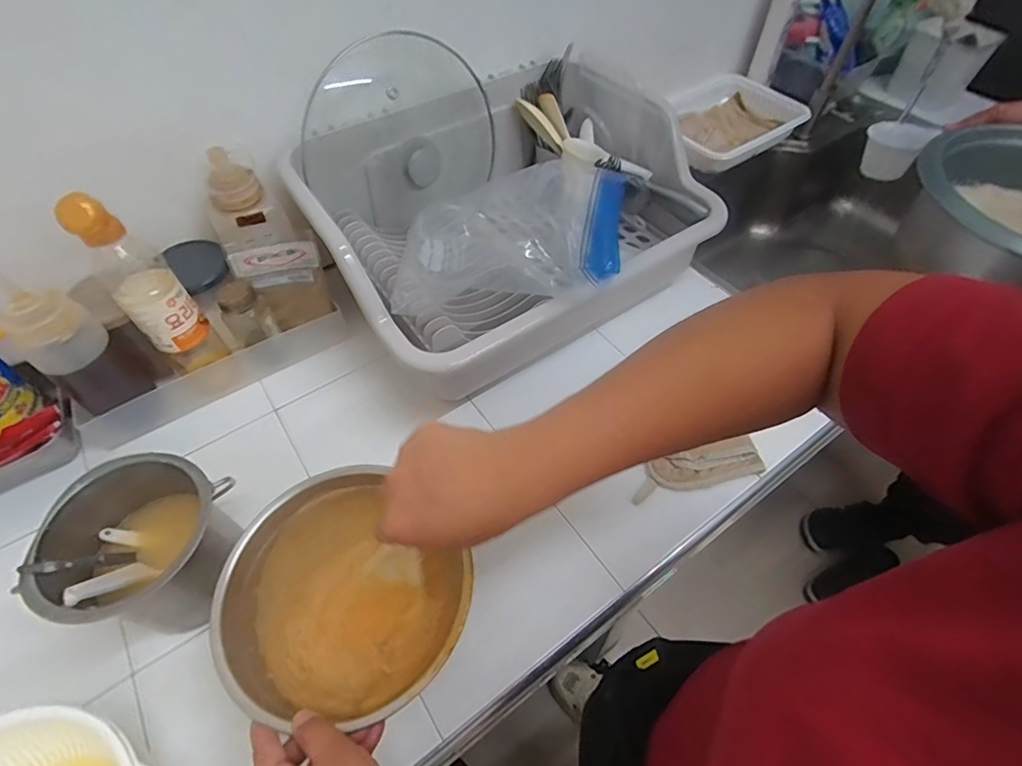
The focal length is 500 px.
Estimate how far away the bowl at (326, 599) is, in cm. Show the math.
Edge pixels: (345, 467), (345, 732)
True span: about 22.1 cm
Span in the image = 732 - 467 = 265 px
Depth = focal length * true span / span in the image = 500 * 22.1 / 265 = 41.7 cm
